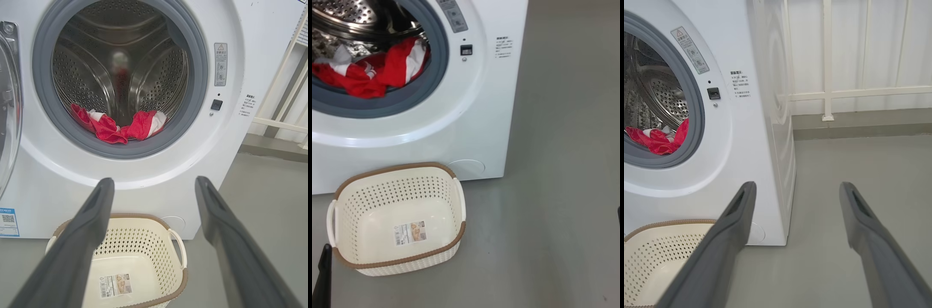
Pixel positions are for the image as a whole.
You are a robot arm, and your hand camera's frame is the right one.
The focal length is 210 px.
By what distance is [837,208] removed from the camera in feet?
2.508

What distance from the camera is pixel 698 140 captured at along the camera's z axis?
1.644ft

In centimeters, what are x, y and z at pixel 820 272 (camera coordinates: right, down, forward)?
(11.8, 33.2, 55.3)

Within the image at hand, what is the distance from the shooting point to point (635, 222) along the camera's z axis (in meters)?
0.654

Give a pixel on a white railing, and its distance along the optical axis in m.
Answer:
(902, 89), 1.254 m

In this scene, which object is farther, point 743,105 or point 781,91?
point 781,91

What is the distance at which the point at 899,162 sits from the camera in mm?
980

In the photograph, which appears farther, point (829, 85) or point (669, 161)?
point (829, 85)

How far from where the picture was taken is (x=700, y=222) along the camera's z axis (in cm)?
59.7

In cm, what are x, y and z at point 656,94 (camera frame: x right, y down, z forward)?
(-47.5, -23.1, 86.5)

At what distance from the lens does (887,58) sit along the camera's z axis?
1240 mm

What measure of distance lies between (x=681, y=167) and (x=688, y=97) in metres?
0.190

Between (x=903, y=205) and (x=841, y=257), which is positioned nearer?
(x=841, y=257)

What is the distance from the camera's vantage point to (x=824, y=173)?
97.6cm

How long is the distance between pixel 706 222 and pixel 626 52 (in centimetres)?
67.2

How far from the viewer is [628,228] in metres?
0.676

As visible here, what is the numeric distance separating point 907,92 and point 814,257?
1165 millimetres

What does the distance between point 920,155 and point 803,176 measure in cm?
60.8
